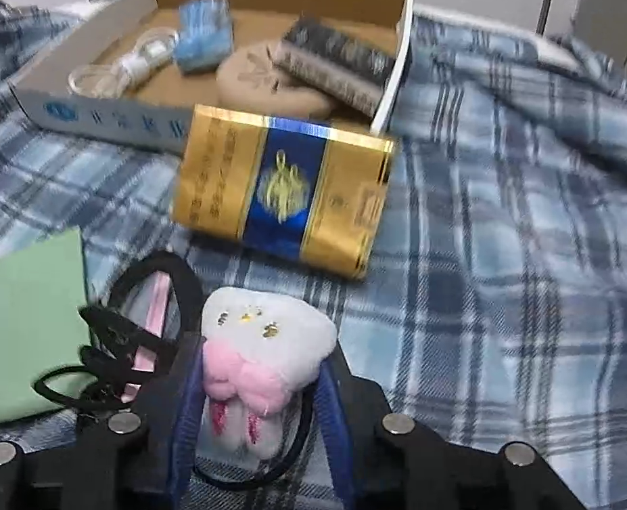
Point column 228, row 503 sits 124 millimetres from the camera.
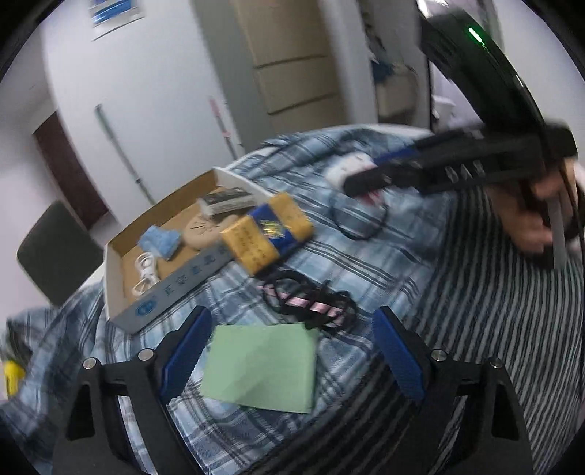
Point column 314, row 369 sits 143 millimetres from the camera.
